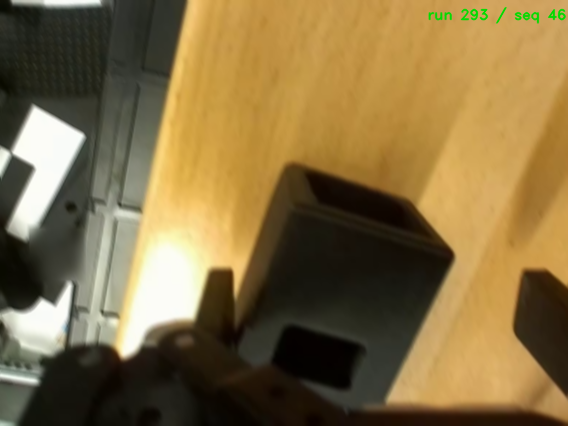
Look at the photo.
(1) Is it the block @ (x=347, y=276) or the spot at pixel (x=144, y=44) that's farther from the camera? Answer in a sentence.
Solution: When the block @ (x=347, y=276) and the spot at pixel (x=144, y=44) are compared by camera distance, the farther is the spot at pixel (x=144, y=44).
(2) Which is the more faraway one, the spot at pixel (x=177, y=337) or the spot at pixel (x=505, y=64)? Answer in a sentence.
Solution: Depth comparison of the spot at pixel (x=177, y=337) and the spot at pixel (x=505, y=64): the farther is the spot at pixel (x=505, y=64).
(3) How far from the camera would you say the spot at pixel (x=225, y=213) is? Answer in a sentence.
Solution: From the lens, the spot at pixel (x=225, y=213) is about 17.7 cm away.
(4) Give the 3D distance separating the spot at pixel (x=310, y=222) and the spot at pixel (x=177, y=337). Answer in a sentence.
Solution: The spot at pixel (x=177, y=337) lies at a distance from the spot at pixel (x=310, y=222) of about 4.3 cm.
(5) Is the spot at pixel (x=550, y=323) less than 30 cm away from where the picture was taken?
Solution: yes
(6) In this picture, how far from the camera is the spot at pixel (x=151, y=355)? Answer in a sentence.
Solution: The z-distance from the camera to the spot at pixel (x=151, y=355) is 11.5 cm.
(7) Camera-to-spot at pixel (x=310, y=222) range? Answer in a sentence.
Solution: The range from the camera to the spot at pixel (x=310, y=222) is 13.4 cm.
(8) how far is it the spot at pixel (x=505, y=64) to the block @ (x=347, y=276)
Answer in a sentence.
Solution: The real-world distance between the spot at pixel (x=505, y=64) and the block @ (x=347, y=276) is approximately 8.5 cm.
